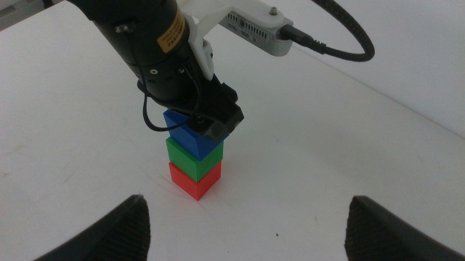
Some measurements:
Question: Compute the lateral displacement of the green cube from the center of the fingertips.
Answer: 50 millimeters left

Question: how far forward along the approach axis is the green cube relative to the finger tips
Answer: 246 millimeters

